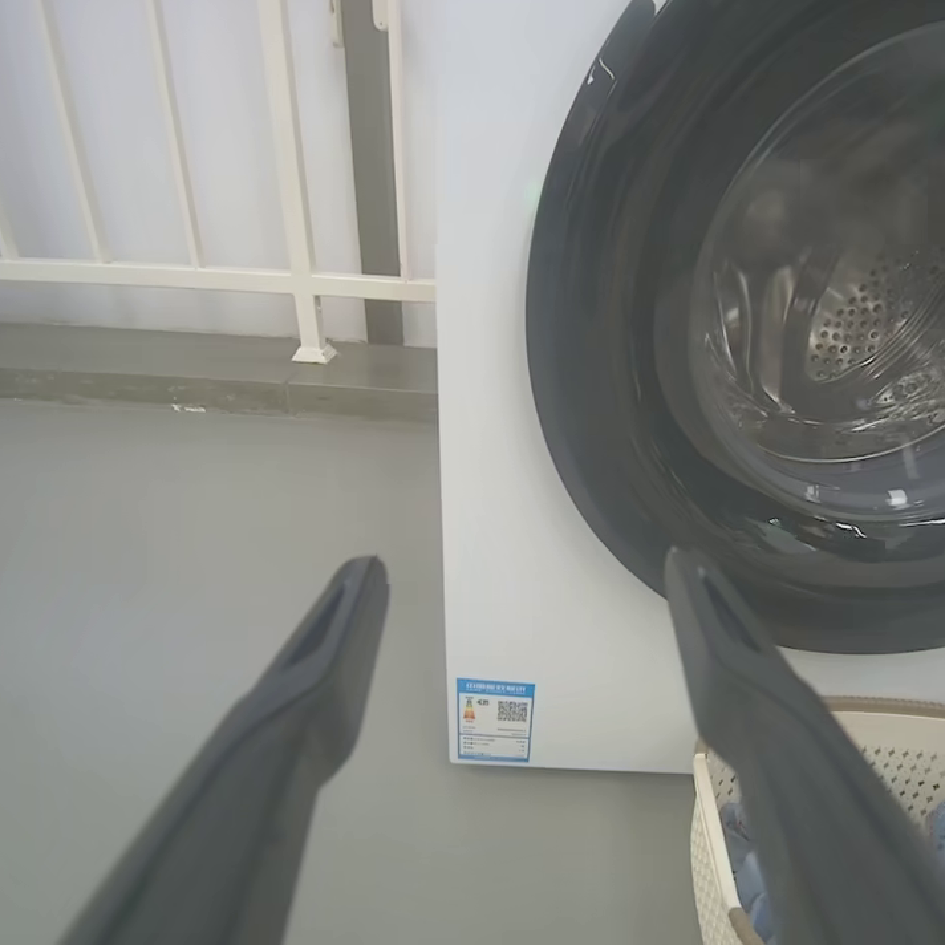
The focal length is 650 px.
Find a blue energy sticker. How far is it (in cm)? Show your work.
Pixel: (495, 704)
Edge pixels: (457, 718), (530, 723)
Apparent span = sqrt((530 - 457)**2 + (723 - 718)**2) = 73 px
Actual span ~ 6.4 cm
Distance = focal length * actual span / apparent span = 650 * 6.4 / 73 = 57.0 cm
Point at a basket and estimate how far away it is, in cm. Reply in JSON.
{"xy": [944, 754], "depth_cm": 55.9}
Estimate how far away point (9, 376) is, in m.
1.204
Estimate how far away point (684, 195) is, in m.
0.351
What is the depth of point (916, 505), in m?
0.476
